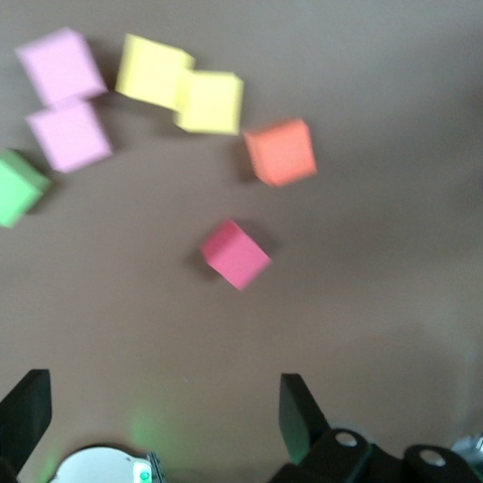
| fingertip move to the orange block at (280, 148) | Right 117 millimetres; up 152 millimetres; forward 316 millimetres. |
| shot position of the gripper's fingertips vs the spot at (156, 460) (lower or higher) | Higher. |
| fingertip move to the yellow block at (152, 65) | Left 31 millimetres; up 232 millimetres; forward 272 millimetres. |
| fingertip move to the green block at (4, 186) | Left 200 millimetres; up 105 millimetres; forward 284 millimetres. |
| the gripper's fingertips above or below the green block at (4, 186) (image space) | Below. |
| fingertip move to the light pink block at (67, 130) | Left 124 millimetres; up 165 millimetres; forward 277 millimetres. |
